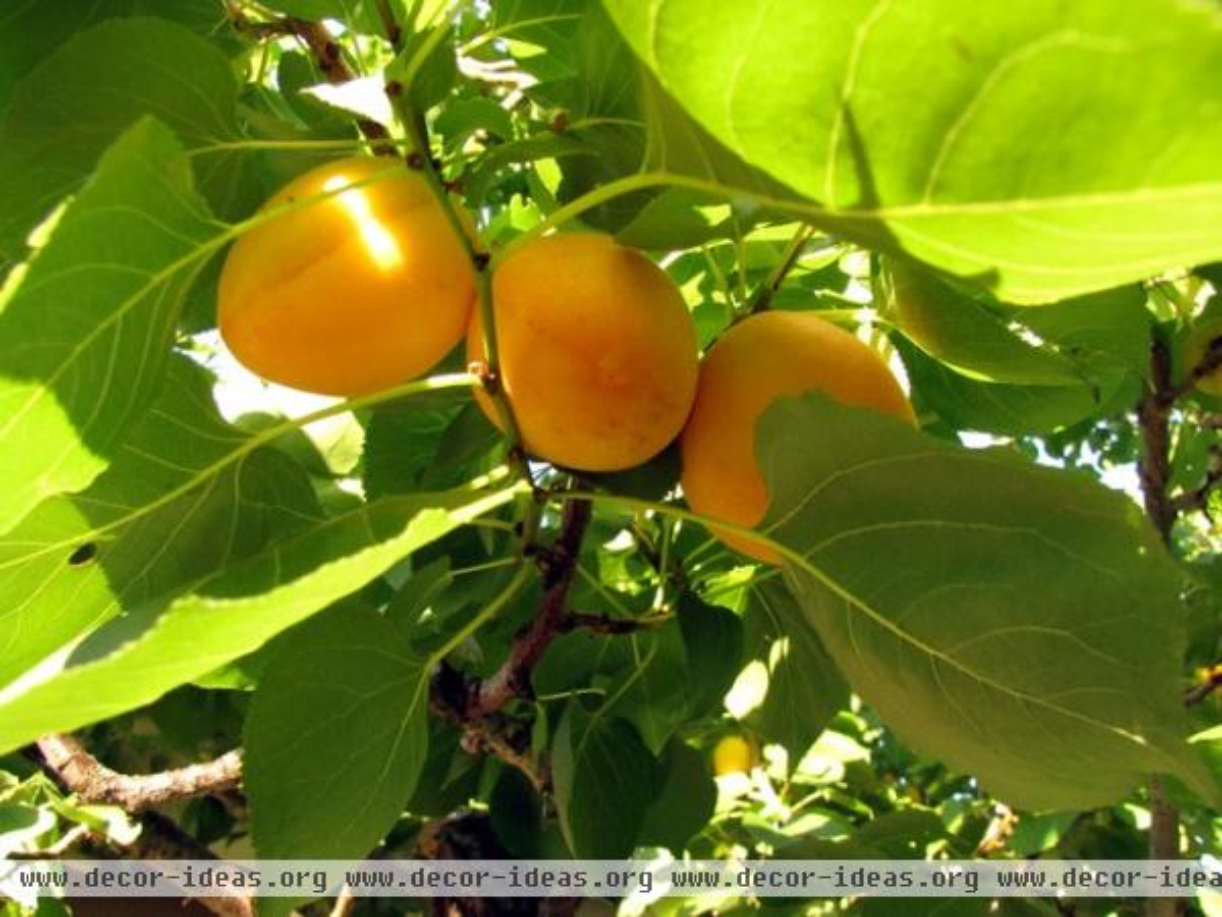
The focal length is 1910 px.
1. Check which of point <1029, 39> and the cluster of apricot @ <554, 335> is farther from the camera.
The cluster of apricot @ <554, 335> lies farther out.
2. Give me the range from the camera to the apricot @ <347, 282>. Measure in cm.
Roughly 33.4 cm from the viewpoint.
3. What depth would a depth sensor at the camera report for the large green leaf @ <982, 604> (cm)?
Maybe 32.4 cm.
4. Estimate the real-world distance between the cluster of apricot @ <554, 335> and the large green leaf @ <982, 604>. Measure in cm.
Just about 8.6 cm.
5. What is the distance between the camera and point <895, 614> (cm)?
The camera is 33.2 cm from point <895, 614>.
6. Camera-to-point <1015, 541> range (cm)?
Maybe 32.2 cm.
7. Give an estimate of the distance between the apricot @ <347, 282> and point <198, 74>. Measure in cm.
Roughly 5.3 cm in a straight line.
